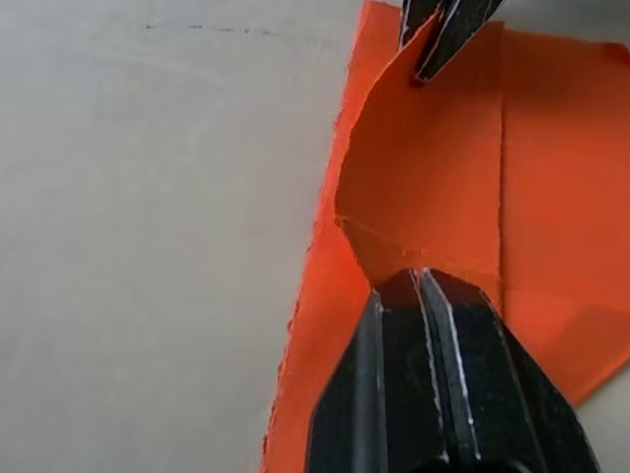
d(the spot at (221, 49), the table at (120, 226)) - 5.1 cm.
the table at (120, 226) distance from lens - 11.5 cm.
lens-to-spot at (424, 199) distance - 11.1 cm.
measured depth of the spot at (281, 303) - 10.6 cm.
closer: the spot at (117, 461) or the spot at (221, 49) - The spot at (117, 461).
